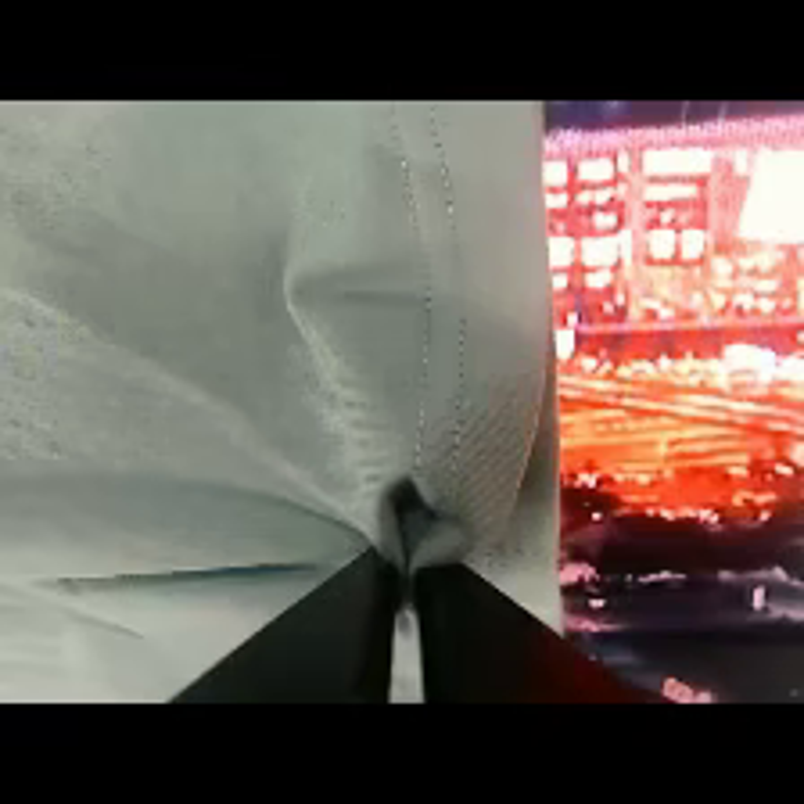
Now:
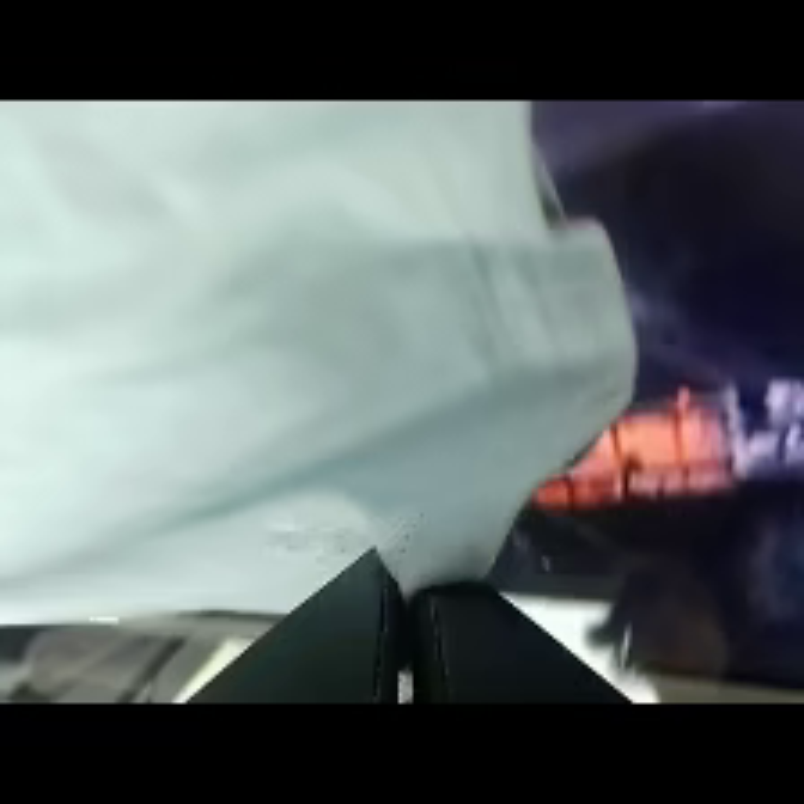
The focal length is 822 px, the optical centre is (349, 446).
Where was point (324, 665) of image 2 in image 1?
on the gripper
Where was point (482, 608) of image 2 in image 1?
on the gripper
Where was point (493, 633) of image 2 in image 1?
on the gripper
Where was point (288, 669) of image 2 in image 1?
on the gripper
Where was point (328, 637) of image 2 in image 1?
on the gripper
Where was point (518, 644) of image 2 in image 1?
on the gripper
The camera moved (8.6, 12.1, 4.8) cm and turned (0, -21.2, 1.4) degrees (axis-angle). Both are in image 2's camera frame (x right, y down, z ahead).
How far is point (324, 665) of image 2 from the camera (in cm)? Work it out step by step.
In image 1: it moves with the camera, so can't triangulate
Depth ≈ 11.0 cm
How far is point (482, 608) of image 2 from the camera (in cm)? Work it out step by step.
In image 1: it moves with the camera, so can't triangulate
Depth ≈ 13.0 cm
